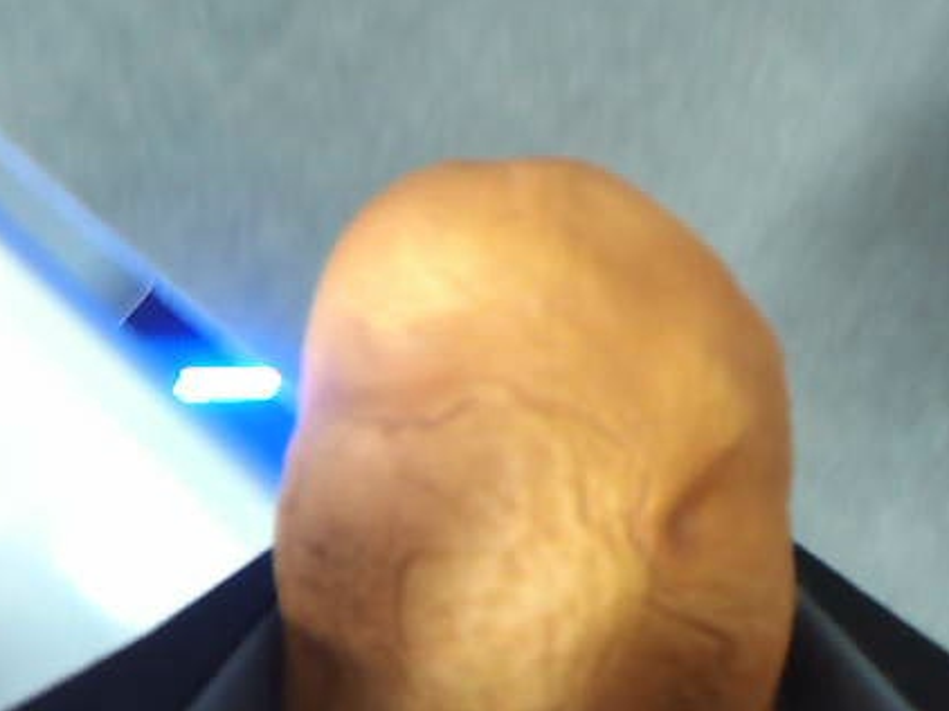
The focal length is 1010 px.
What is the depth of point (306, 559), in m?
0.09
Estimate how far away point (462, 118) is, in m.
0.30
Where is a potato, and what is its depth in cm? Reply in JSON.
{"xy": [534, 491], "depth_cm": 8.5}
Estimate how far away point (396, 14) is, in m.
0.30
